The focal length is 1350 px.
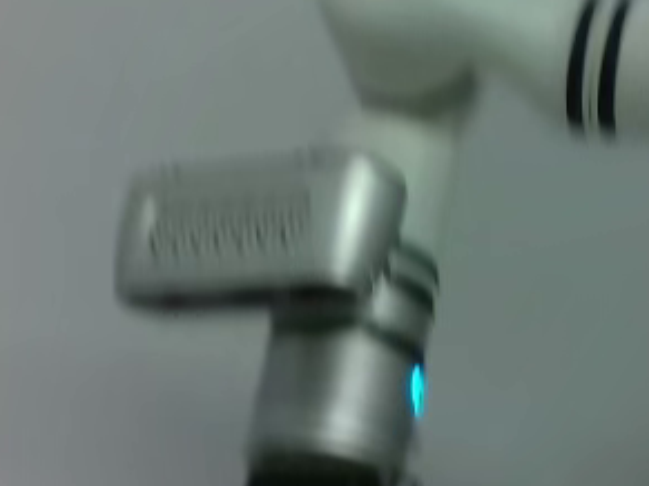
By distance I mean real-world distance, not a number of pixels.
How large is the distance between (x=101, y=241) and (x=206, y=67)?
11.6 cm

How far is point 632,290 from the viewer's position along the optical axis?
0.78m

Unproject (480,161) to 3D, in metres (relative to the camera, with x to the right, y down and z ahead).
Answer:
(0.089, -0.046, 0.771)

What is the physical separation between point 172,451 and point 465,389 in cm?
17.5

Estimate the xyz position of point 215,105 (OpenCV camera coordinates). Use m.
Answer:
(-0.062, -0.078, 0.776)

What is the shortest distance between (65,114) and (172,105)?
6.0cm

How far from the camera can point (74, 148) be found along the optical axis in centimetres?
77.4

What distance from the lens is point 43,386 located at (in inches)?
31.05

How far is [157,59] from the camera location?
0.77 metres

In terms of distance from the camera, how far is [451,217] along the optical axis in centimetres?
77.3

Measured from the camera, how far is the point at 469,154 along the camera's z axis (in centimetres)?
76.5

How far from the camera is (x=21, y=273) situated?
2.561 feet

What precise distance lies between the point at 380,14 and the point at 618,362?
350 mm

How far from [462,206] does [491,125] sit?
0.05 meters

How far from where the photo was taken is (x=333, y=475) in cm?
46.5

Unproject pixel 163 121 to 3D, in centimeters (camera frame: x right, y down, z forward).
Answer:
(-9.1, -6.9, 77.5)

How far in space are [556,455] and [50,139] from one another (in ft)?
1.12

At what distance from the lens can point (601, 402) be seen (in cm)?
78.3
